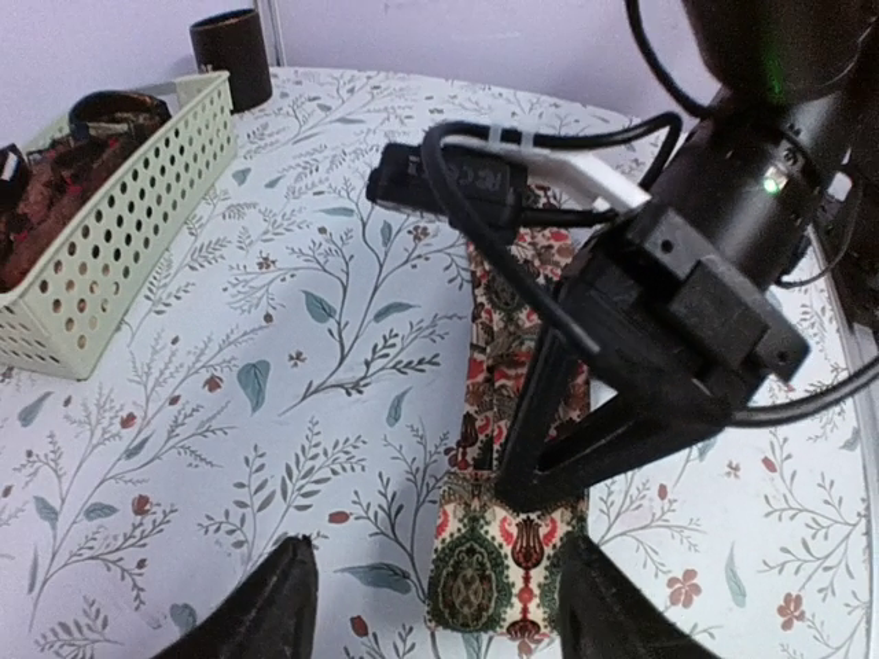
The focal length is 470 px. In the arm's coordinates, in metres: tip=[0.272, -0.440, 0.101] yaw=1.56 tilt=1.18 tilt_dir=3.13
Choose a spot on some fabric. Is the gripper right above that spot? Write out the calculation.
Fabric: at (496, 566)
Where the gripper would land: (436, 596)
Offset right in the picture ≈ 0.020 m
Offset up in the picture ≈ 0.009 m
Picture right, in the arm's axes = (cos(yaw), sin(yaw)) = (cos(1.56), sin(1.56)) = (0.011, 1.000)
Picture up, in the arm's axes = (-sin(yaw), cos(yaw)) = (-1.000, 0.011)
Move = offset right × picture right + offset up × picture up = 0.020 × (0.011, 1.000) + 0.009 × (-1.000, 0.011) = (-0.009, 0.020) m
Goal = tip + move = (0.272, -0.440) + (-0.009, 0.020) = (0.263, -0.420) m
Distance to move = √((-0.009)² + 0.020²) = 0.022 m
Lined up (within 0.02 m)? 0.022 ≥ 0.02, so no
